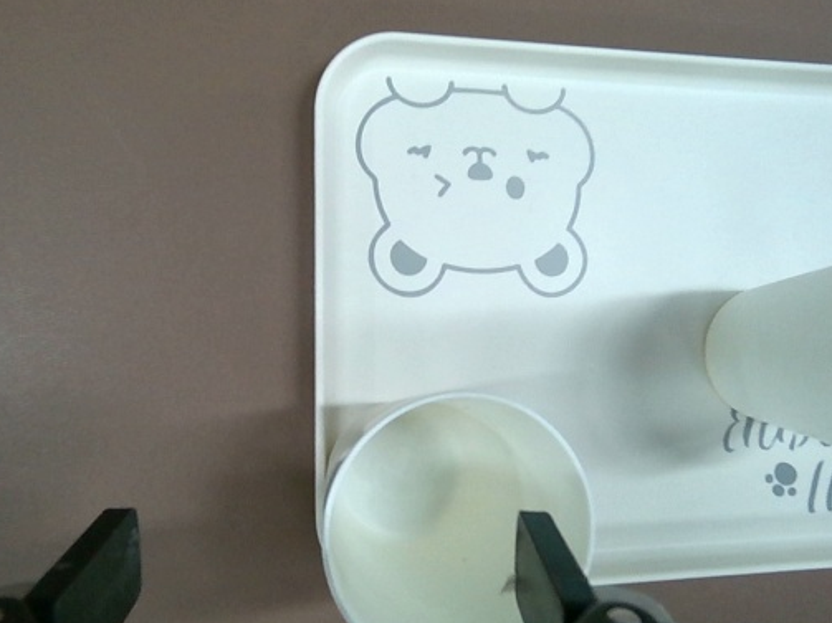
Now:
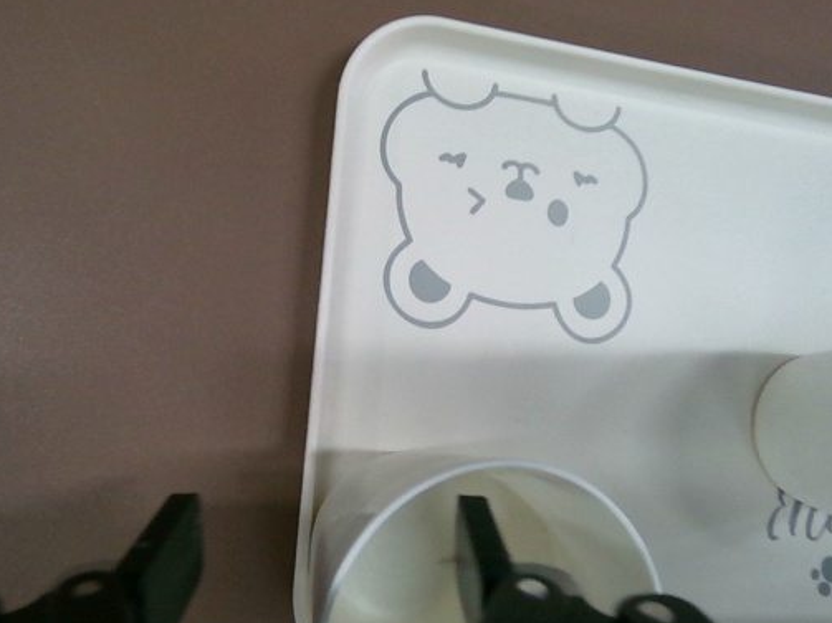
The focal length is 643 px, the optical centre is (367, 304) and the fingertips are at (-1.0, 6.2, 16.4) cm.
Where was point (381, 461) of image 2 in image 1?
[377, 411]
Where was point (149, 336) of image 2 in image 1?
[180, 324]
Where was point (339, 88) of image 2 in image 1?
[316, 102]
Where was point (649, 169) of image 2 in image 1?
[594, 140]
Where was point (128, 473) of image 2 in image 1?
[173, 436]
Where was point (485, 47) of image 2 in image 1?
[439, 51]
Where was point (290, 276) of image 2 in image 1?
[290, 265]
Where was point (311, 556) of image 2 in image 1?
[326, 489]
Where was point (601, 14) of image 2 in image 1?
[542, 7]
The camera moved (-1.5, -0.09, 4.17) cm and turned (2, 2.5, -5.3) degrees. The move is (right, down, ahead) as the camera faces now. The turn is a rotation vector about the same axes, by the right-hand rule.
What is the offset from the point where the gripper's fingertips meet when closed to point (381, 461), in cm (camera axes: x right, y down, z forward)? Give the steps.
Match in image 1: (377, 411)
Lens distortion: small
With the camera's turn undone = (377, 411) rotated by (-2, -2.5, 5.3) degrees = (338, 433)
Disparity in x = 338 - 381 = -43 px
Pixels from centre = 338 - 367 = -29 px
Depth = (focal length * move right - pixels from centre * move ahead) / disparity = (643 * (-1.5) - (-29) * 4.17) / (-43) = (-964.5 - (-120.93)) / (-43) = -843.57 / (-43) = 19.6 cm
Right of the camera = (x - centre x) * depth / focal length = (381 - 367) * 19.6 / 643 = 0.4 cm
Down from the camera = (y - centre y) * depth / focal length = (461 - 304) * 19.6 / 643 = 4.8 cm
From the fingertips = (right, down, depth) - fingertips = (0.4, 4.8, 19.6) - (-1.0, 6.2, 16.4) = (1.4, -1.4, 3.2) cm
Between the fingers? no
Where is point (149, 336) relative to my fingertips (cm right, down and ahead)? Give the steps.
Match in image 1: (180, 324)
Lens distortion: small
With the camera's turn undone = (180, 324) rotated by (-2, -2.5, 5.3) degrees = (147, 328)
Disparity in y = 328 - 336 = -8 px, too small to triangulate
Depth by eye ≈ 20.3 cm
Right of the camera = (x - centre x) * depth / focal length = (149 - 367) * 20.3 / 643 = -6.9 cm
Down from the camera = (y - centre y) * depth / focal length = (336 - 304) * 20.3 / 643 = 1.0 cm
From the fingertips = (right, down, depth) - fingertips = (-6.9, 1.0, 20.3) - (-1.0, 6.2, 16.4) = (-5.9, -5.2, 3.9) cm
Between the fingers? no
